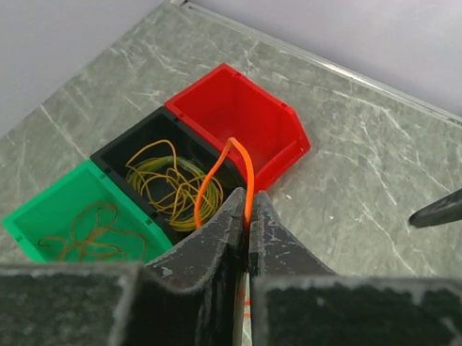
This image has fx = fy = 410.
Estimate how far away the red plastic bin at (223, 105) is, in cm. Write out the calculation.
Real size ≈ 18.6 cm
Opposite edges: (198, 80), (292, 165)
Apparent size = √((292 - 198)² + (165 - 80)²) = 127 px
Distance from the camera = focal length · real size / apparent size = 410 · 18.6 / 127 = 60.0 cm
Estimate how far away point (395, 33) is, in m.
0.676
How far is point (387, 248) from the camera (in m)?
0.550
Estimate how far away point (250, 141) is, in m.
0.638
